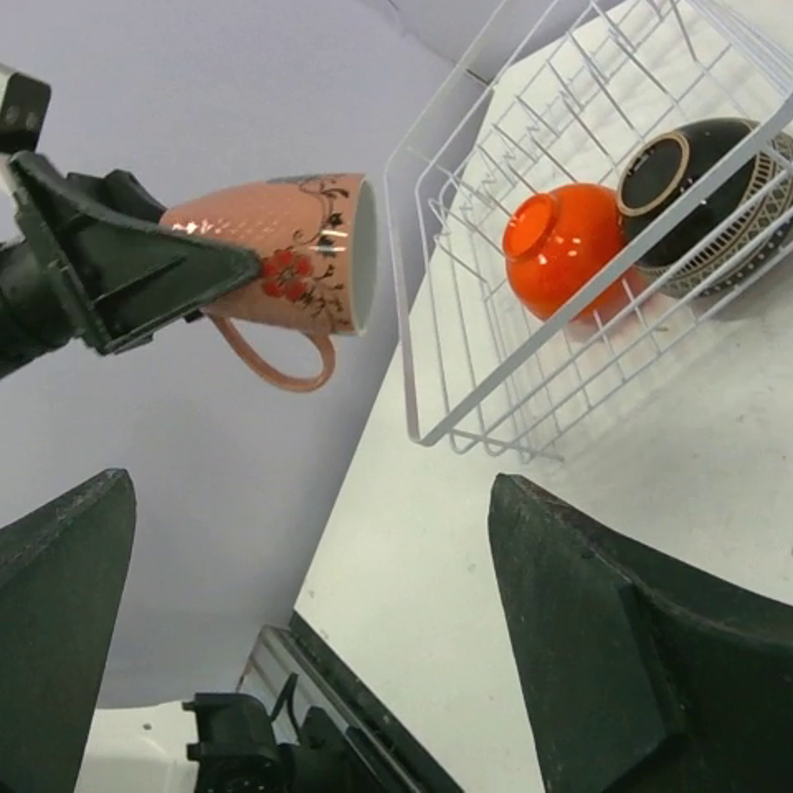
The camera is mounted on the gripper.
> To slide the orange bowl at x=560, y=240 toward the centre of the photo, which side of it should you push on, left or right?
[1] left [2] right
2
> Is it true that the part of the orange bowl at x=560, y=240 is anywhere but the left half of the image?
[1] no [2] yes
2
